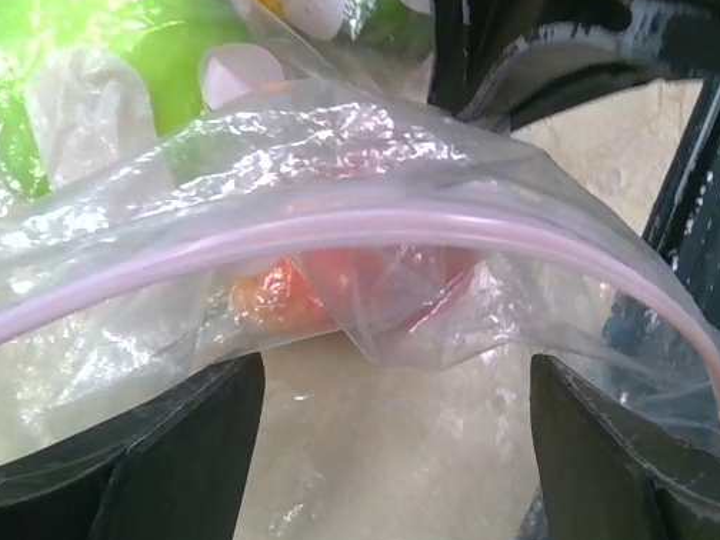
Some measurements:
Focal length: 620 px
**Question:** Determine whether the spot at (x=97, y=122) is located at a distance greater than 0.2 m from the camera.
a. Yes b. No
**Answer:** b

